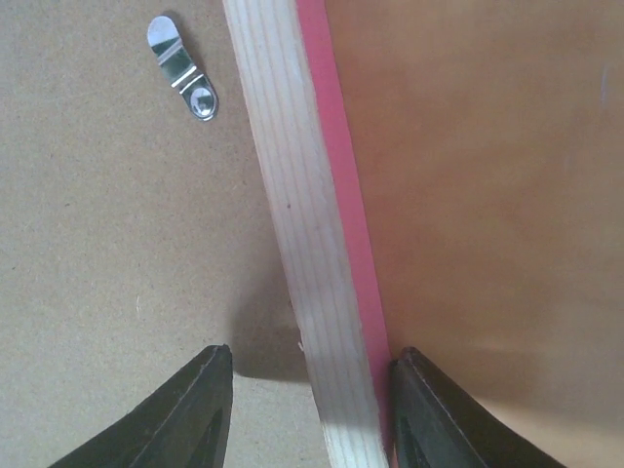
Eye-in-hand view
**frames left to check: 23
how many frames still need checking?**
there are 23 frames left to check.

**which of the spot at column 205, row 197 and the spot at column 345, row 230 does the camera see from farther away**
The spot at column 205, row 197

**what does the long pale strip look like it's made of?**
wood, by the look of it

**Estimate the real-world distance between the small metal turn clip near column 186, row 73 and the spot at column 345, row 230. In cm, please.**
About 5.8cm

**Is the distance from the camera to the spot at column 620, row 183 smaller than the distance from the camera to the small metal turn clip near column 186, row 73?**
Yes

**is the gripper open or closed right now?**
open, with the strip between its fingers

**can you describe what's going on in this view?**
two dark gripper fingers are on either side of a long strip that's pale with fine lines on top and pinkish red along one side. to the left is a flat brownish-grey board with a small shiny metal piece on it, and to the right is a smooth brown surface.

